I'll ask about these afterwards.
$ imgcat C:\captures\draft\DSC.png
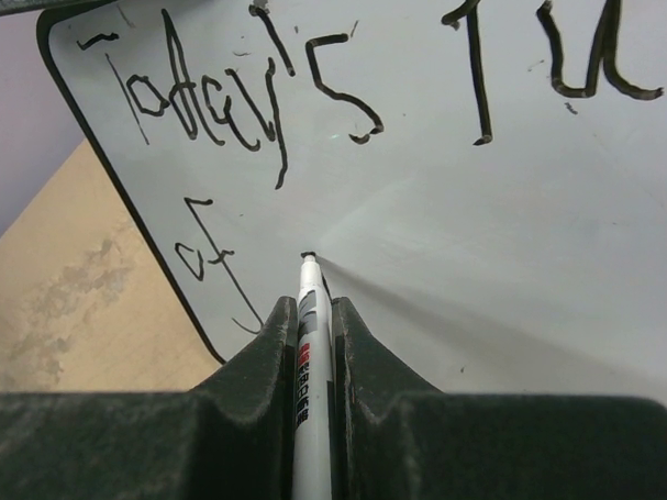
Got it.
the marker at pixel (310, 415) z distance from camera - 3.9 in
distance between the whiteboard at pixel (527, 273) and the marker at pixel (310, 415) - 3.8 in
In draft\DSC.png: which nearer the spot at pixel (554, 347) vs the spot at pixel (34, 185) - the spot at pixel (554, 347)
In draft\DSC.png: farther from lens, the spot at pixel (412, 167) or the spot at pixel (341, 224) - the spot at pixel (341, 224)
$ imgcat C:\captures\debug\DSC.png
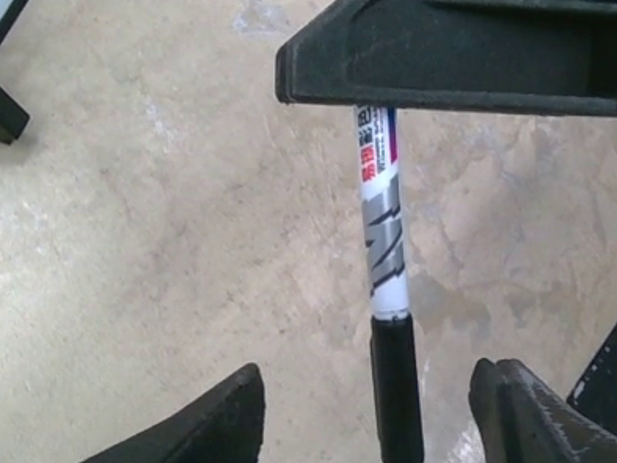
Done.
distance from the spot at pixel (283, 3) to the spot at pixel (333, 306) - 6.6 in
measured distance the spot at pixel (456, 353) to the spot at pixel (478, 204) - 3.3 in
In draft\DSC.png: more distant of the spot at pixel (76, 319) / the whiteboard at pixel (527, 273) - the spot at pixel (76, 319)
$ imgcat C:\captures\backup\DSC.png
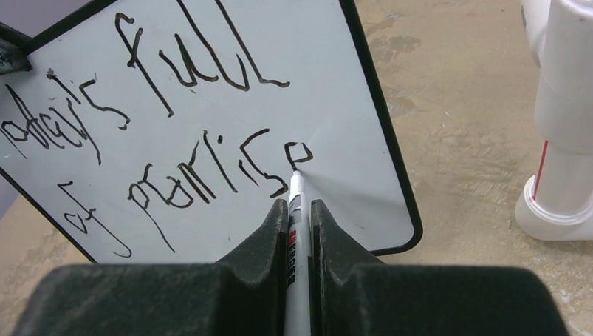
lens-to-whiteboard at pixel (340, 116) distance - 6.9 in
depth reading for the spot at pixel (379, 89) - 6.5 in
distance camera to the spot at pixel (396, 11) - 15.0 in
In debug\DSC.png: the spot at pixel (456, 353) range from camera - 12.3 in
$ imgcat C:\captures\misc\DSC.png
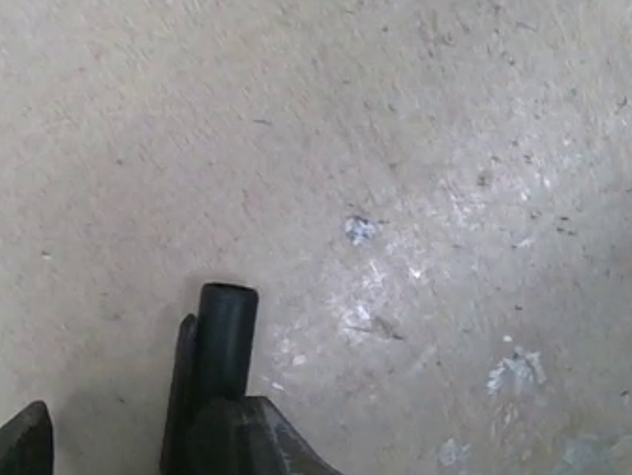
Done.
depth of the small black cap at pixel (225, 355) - 6.0 in
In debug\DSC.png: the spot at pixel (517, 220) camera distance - 13.9 in
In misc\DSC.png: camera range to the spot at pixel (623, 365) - 7.1 in
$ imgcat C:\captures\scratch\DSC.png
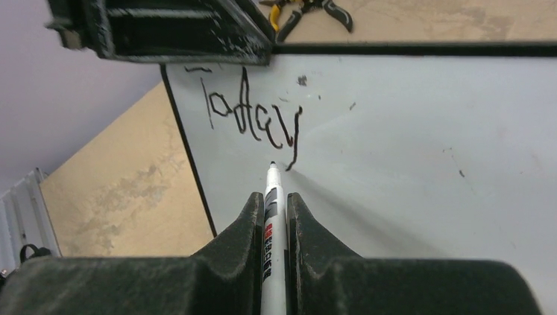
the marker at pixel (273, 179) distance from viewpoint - 6.8 in
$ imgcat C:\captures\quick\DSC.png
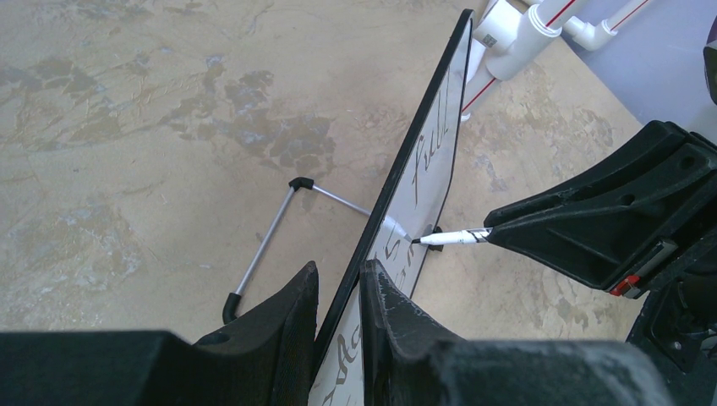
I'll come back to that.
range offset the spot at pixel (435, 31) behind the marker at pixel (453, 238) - 10.9 in
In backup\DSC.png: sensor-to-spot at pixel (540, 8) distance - 4.0 in
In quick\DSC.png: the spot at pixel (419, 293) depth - 14.8 in
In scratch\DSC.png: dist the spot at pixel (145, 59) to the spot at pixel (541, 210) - 8.1 in
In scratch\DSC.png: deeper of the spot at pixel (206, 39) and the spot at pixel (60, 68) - the spot at pixel (60, 68)
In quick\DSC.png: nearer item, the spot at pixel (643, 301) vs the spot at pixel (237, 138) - the spot at pixel (237, 138)
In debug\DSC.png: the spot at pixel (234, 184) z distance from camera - 12.7 in
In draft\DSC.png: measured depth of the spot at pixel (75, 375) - 15.2 in
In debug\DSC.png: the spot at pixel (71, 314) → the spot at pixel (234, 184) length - 3.5 in
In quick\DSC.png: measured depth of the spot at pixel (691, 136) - 8.3 in
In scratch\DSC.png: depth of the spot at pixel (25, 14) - 18.5 in
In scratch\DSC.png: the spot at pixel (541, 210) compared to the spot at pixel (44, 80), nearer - the spot at pixel (541, 210)
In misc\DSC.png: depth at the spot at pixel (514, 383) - 6.8 in
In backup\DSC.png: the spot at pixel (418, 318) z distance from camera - 1.3 in
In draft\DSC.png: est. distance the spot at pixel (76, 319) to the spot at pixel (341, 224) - 13.3 in
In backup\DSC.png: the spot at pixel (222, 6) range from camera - 6.2 in
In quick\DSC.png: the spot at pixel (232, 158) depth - 14.2 in
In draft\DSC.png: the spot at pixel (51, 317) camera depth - 17.1 in
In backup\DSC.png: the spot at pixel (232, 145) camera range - 8.0 in
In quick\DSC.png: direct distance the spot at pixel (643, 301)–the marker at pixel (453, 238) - 15.4 in
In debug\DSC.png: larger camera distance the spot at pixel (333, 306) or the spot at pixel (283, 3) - the spot at pixel (283, 3)
